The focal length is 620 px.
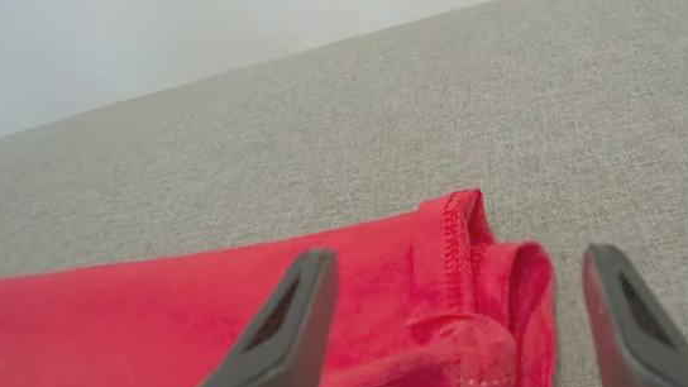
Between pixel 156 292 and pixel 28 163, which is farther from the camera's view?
pixel 28 163

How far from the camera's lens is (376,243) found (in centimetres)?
20.9

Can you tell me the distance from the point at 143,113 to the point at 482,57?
227 mm

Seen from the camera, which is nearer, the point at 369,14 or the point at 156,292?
the point at 156,292

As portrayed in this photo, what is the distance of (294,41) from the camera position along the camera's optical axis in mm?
642

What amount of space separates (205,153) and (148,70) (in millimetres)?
379

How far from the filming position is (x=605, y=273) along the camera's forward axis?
0.09 m

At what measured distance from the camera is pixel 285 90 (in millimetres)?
383

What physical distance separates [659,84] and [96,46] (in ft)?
1.91

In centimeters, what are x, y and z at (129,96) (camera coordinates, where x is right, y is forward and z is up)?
(-21.5, 70.7, 9.8)

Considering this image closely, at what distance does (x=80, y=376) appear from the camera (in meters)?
0.23

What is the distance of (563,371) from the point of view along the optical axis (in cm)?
16.1

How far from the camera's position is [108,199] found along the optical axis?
1.113ft

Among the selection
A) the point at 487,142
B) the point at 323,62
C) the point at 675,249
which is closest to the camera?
the point at 675,249

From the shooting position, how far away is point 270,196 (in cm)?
28.1

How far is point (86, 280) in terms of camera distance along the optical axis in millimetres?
266

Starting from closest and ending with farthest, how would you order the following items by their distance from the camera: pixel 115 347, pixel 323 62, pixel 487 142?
pixel 115 347, pixel 487 142, pixel 323 62

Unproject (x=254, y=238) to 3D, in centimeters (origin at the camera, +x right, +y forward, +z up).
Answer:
(-3.5, 25.9, -1.8)

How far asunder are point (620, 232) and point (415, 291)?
71mm

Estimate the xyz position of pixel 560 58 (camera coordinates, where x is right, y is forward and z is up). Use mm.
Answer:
(105, 293, 67)

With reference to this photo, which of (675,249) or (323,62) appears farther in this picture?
(323,62)

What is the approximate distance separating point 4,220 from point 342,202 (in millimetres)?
205

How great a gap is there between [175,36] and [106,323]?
18.44 inches
